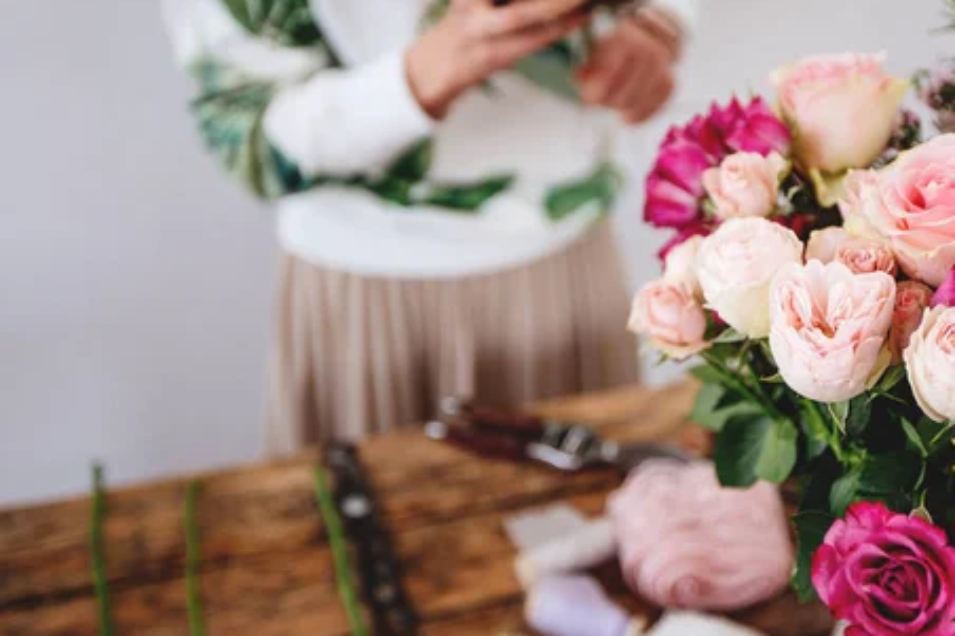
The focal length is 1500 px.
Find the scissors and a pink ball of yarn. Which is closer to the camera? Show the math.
Scissors: at (539, 440), depth ≈ 102.7 cm
Pink ball of yarn: at (700, 537), depth ≈ 88.5 cm
Depths: 88.5 < 102.7
Closer to the camera: pink ball of yarn
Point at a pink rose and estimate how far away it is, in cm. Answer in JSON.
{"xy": [939, 203], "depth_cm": 62.5}
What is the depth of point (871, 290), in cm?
61.5
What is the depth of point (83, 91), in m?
1.34
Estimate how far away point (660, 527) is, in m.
0.89
